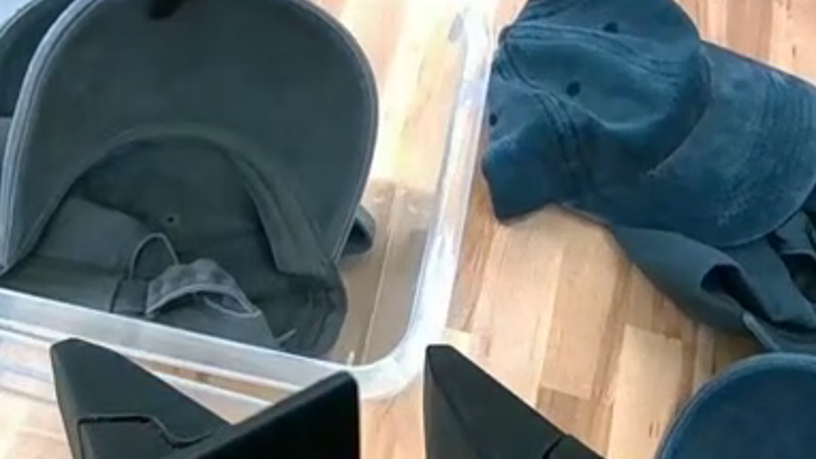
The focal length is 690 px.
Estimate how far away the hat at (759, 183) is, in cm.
43.4
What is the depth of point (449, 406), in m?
0.084
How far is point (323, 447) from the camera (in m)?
0.069
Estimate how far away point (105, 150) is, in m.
0.313
